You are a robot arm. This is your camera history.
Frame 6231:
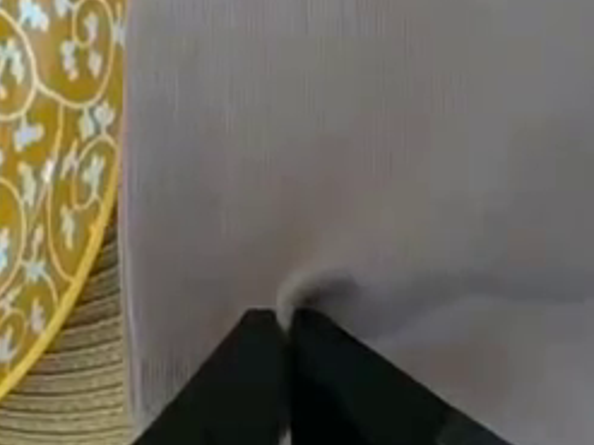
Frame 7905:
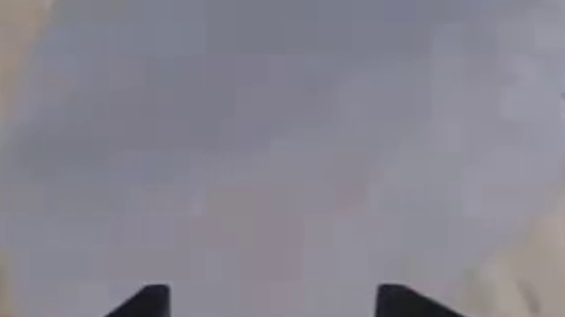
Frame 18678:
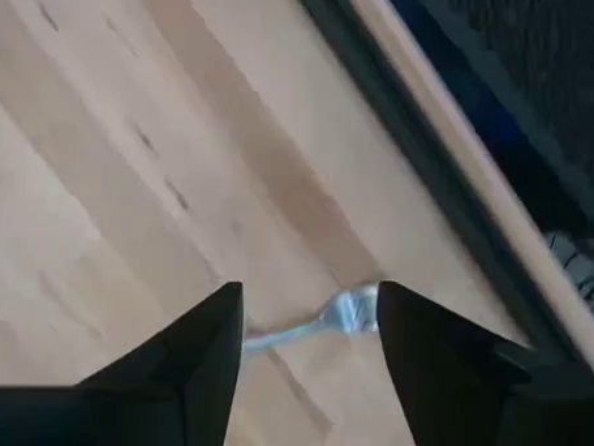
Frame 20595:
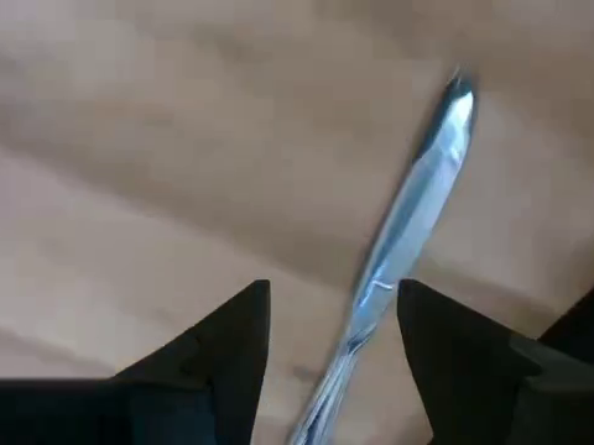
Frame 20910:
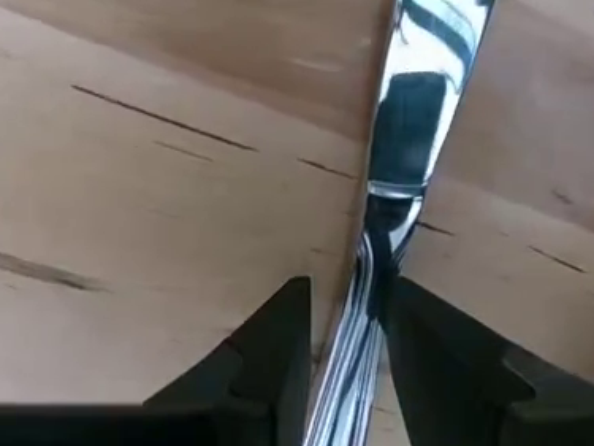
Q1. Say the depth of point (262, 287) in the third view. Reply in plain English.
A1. It's about 273 mm away.

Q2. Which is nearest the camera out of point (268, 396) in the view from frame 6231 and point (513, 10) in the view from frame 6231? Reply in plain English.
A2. Point (268, 396) in the view from frame 6231 is closest.

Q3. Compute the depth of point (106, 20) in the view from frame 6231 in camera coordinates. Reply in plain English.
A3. About 154 mm.

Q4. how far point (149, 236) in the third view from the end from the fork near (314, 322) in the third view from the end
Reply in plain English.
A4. Straight line: 121 mm.

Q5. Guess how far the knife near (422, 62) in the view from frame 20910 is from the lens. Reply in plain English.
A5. 97 mm from the camera.

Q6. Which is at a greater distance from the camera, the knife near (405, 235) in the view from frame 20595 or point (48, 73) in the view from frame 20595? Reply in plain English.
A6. The knife near (405, 235) in the view from frame 20595 is further away.

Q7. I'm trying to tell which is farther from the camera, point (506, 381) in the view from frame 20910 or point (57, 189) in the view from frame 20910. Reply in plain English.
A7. Point (57, 189) in the view from frame 20910, it's more distant.

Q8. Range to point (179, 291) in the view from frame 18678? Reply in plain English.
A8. 269 mm, roughly.

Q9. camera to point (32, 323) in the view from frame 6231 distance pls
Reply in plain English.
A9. I'd estimate 165 mm.

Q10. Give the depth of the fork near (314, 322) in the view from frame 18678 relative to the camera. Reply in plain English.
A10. Estimated at 278 mm.

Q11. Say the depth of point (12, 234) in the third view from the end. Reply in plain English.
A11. About 256 mm from the camera.

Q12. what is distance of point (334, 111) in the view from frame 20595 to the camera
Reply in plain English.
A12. 143 mm or so.

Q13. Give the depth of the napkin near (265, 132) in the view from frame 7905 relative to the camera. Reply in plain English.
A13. It's about 291 mm away.

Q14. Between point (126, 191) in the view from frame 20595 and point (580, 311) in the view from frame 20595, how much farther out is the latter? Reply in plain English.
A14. It's 27 mm deeper.

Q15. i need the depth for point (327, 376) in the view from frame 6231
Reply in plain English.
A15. It's about 84 mm away.

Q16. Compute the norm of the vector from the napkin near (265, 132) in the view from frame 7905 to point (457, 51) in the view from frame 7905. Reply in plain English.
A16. About 98 mm, straight-line.

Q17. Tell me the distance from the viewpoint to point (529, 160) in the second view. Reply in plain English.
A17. 302 mm, roughly.

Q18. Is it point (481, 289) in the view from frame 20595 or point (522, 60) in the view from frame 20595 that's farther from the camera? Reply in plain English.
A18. Point (481, 289) in the view from frame 20595 is further.

